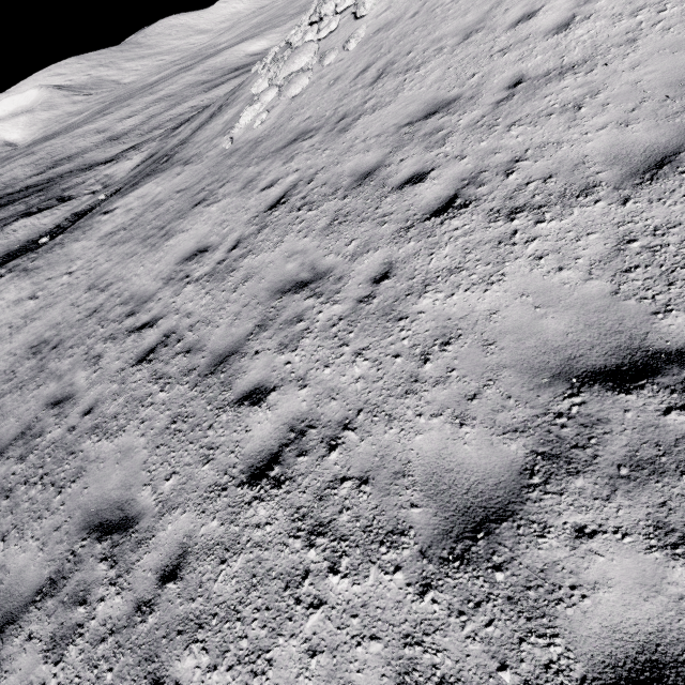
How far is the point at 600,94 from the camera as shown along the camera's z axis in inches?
180

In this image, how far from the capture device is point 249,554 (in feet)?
10.9

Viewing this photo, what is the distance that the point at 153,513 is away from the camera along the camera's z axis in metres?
4.18

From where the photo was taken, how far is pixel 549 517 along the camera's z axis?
2.44 m

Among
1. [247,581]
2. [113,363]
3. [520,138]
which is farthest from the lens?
[113,363]

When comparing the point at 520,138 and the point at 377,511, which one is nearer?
the point at 377,511

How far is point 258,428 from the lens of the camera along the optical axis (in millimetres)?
4168

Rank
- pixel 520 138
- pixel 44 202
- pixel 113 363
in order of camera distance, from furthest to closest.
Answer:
pixel 44 202
pixel 113 363
pixel 520 138

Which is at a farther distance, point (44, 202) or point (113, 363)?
point (44, 202)

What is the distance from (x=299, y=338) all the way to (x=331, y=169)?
4259 millimetres

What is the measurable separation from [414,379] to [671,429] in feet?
6.43

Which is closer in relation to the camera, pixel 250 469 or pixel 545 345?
pixel 545 345

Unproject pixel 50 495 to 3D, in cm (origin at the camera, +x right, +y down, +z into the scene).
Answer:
(-456, 238, 536)

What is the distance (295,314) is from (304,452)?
216 centimetres

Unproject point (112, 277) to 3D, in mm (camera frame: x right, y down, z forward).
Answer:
(-6834, -1928, 10195)

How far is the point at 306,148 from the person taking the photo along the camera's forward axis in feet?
27.4

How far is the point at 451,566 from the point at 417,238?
3.79m

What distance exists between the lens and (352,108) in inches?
329

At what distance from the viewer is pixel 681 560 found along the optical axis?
2053mm

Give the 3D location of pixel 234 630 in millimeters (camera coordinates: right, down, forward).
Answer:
(-937, 2513, 2984)

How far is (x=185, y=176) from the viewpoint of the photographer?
1330cm

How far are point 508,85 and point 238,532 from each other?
762 cm

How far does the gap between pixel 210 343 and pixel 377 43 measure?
9.73m
